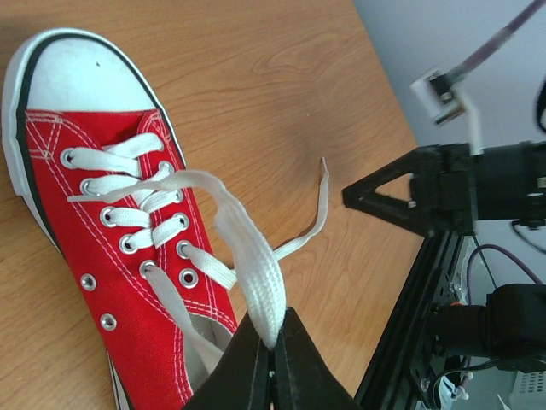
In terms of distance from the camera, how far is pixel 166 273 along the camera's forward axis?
164mm

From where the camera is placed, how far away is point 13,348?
158 mm

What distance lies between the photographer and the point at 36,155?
15.2 cm

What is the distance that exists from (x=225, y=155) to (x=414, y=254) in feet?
1.11

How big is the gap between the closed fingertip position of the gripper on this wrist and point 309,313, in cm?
22.1

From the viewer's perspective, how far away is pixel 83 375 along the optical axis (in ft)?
0.57

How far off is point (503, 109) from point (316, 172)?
1.338 feet

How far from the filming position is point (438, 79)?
0.820 feet

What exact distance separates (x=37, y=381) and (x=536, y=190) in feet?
1.04

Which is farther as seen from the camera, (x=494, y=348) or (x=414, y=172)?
(x=494, y=348)

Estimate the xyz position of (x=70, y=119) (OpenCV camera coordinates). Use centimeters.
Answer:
(-9.5, -4.2, 15.7)

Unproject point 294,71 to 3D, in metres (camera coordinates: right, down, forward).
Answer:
(0.029, -0.154, 0.380)

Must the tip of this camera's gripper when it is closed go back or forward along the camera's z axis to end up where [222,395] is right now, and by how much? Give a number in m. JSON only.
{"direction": "back", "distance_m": 0.043}

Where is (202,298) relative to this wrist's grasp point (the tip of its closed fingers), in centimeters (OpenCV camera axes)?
(-3.5, 1.2, 7.3)

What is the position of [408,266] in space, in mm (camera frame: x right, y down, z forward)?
(191, 83, 460)

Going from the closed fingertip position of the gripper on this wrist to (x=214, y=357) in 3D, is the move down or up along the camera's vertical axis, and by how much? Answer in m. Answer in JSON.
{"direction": "down", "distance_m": 0.037}

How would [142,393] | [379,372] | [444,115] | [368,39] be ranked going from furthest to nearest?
1. [368,39]
2. [379,372]
3. [444,115]
4. [142,393]

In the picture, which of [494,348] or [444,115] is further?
[494,348]

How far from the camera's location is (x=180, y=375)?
15.4 cm

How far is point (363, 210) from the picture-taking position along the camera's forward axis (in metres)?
0.29

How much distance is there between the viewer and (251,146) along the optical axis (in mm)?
303

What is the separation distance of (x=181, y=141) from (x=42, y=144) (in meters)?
0.11

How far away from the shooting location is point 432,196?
242mm

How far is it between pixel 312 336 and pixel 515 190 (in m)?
0.20

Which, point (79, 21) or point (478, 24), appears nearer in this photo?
point (79, 21)

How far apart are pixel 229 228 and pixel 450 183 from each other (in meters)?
0.20

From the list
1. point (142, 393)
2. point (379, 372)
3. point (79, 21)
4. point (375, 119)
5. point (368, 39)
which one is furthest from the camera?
point (368, 39)
